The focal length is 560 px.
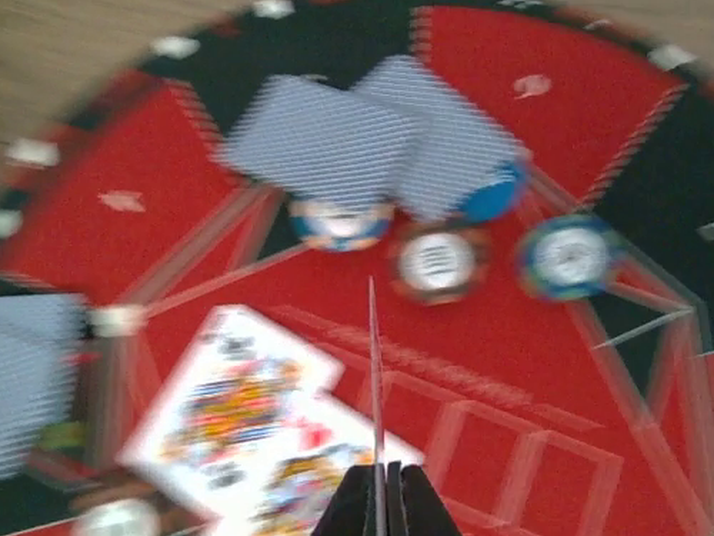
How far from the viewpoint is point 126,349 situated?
276 mm

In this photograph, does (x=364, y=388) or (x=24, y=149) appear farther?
(x=24, y=149)

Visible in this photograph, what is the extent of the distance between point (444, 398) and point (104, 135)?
22.8 cm

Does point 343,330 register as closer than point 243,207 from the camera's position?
Yes

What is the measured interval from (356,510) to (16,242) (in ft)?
0.952

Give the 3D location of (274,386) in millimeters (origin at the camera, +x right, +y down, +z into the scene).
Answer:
(-39, 56, 263)

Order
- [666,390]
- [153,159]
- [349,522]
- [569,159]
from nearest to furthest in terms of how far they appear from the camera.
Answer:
[349,522], [666,390], [569,159], [153,159]

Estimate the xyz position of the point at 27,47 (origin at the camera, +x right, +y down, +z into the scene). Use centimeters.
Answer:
(-19.0, -12.7, 33.1)

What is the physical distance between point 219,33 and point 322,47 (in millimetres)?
60

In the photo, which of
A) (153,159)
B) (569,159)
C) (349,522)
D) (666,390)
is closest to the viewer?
(349,522)

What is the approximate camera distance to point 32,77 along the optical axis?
326mm

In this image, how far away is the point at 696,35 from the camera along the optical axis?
29.6 centimetres

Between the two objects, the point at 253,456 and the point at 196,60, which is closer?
the point at 253,456

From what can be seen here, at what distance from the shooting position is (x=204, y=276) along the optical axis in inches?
11.11

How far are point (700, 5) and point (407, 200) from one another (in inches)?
7.80

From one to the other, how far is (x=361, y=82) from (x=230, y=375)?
167 mm

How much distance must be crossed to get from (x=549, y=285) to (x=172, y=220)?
0.626 ft

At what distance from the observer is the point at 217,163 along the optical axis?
29.8cm

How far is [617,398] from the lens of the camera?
24.8 cm

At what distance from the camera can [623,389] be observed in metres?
0.249

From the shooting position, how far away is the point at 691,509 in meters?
0.233

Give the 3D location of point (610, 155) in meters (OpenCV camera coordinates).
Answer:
(0.128, -0.057, 0.280)

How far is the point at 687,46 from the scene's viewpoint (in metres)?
0.294
